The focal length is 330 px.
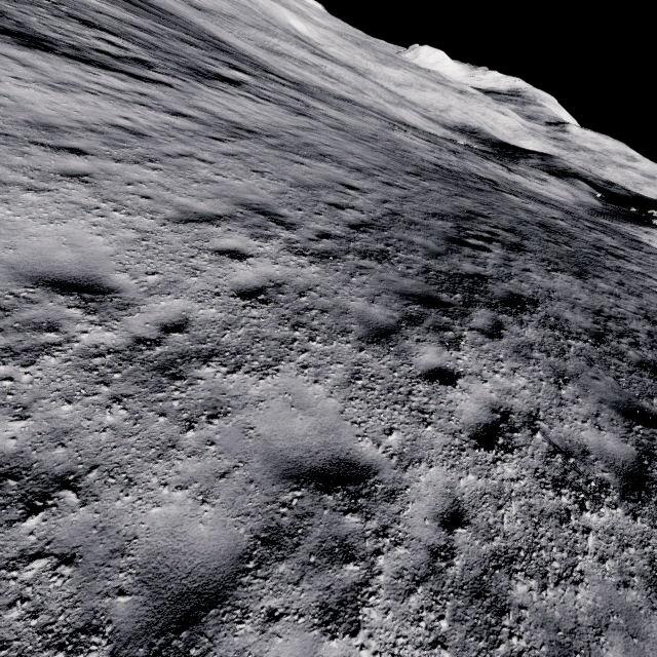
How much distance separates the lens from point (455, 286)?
738 centimetres

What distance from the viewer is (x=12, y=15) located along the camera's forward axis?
11281 millimetres

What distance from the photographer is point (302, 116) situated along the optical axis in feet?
50.5

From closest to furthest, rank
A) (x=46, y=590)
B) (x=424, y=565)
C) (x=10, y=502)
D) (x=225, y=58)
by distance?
(x=46, y=590), (x=10, y=502), (x=424, y=565), (x=225, y=58)

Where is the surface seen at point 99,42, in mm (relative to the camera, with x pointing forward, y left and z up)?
(12352, 8627, 10750)

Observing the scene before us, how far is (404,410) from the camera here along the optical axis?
4488mm

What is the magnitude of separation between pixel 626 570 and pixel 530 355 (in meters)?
3.28

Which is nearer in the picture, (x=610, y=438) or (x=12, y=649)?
(x=12, y=649)

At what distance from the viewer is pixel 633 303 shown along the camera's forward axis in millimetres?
10438

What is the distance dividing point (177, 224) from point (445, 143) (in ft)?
92.4

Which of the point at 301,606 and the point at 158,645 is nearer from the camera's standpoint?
the point at 158,645

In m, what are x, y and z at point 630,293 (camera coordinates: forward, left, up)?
(11.16, -10.27, 1.20)

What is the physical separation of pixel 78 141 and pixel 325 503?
28.1ft

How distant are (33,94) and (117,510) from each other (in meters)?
9.94

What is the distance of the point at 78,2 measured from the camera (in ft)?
50.3

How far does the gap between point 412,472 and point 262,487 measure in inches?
69.2

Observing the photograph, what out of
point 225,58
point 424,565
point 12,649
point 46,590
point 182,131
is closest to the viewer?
point 12,649

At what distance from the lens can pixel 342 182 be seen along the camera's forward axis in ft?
34.5

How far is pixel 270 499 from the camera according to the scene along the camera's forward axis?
3283mm

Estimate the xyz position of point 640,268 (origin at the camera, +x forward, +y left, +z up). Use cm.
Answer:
(1455, -1380, 266)

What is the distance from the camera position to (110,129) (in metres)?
7.78

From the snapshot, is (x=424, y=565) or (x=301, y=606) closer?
(x=301, y=606)

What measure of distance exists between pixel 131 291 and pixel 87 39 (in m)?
14.1
